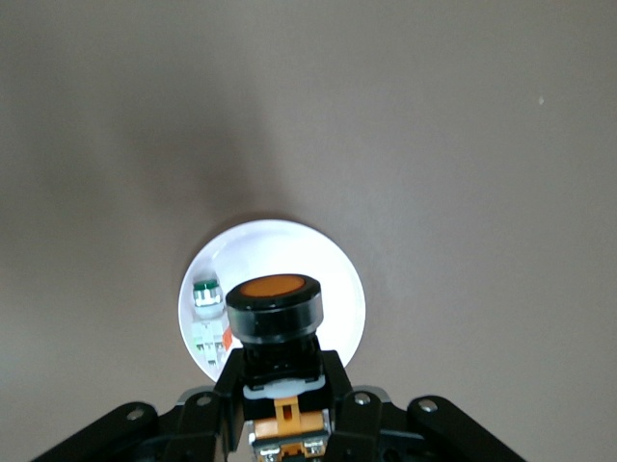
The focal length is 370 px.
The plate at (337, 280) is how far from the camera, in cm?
About 37.7 centimetres
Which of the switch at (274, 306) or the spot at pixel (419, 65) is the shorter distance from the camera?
The switch at (274, 306)
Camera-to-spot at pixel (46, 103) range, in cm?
About 35.4 centimetres
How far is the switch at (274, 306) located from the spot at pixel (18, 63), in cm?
About 39.1 centimetres
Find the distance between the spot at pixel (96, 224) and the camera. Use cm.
About 37.0 centimetres
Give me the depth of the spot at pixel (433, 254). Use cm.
About 38.5 centimetres
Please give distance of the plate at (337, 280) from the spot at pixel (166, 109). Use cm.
About 23.7 centimetres
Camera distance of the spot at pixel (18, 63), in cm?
About 34.9 centimetres
